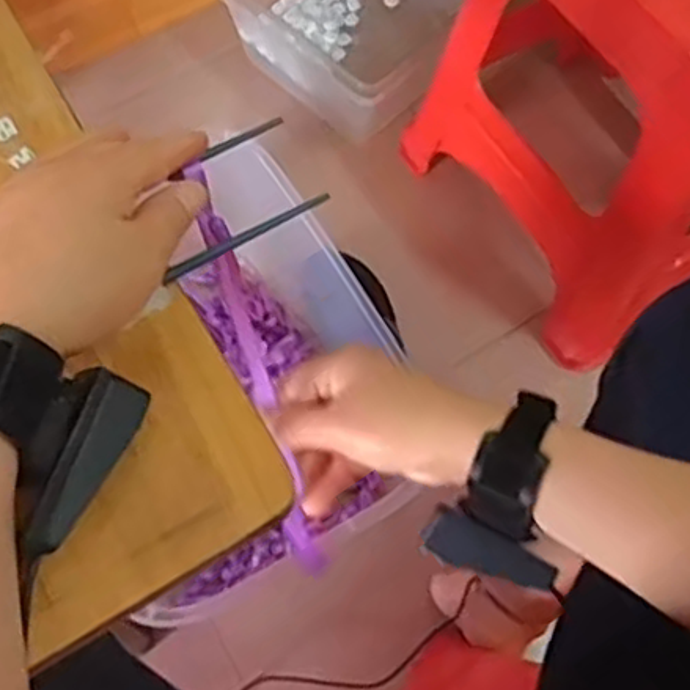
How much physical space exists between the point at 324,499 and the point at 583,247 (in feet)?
2.01

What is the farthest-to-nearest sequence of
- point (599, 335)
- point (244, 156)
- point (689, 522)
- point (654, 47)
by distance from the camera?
point (599, 335) > point (244, 156) > point (654, 47) > point (689, 522)

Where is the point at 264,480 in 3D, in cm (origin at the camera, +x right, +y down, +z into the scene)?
(-3.2, 5.3, 36.8)

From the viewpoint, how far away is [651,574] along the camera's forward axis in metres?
0.47

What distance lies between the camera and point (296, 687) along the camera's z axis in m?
1.01

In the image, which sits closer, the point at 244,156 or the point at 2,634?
the point at 2,634

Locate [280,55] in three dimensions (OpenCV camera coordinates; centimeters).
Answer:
(-9.3, -41.6, 126.5)

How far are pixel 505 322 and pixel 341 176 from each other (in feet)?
0.96

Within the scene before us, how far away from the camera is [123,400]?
1.152 feet

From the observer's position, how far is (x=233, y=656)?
1039 mm

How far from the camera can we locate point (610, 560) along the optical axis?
48.0cm

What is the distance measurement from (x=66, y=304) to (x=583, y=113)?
1.17m

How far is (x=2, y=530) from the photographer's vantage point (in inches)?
12.28

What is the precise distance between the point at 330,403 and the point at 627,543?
17.0cm

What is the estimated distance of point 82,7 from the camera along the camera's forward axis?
3.762 ft

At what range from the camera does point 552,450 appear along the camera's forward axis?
0.49 metres

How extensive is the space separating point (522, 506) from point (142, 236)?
24.8 centimetres

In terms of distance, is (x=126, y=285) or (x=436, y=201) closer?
(x=126, y=285)

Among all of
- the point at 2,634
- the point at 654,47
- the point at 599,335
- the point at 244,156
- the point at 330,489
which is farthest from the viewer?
the point at 599,335

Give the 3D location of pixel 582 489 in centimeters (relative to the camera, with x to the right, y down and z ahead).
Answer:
(12.2, 7.4, 48.5)

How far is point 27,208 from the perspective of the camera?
0.32m

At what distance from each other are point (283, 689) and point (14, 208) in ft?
2.65

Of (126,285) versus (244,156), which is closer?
(126,285)
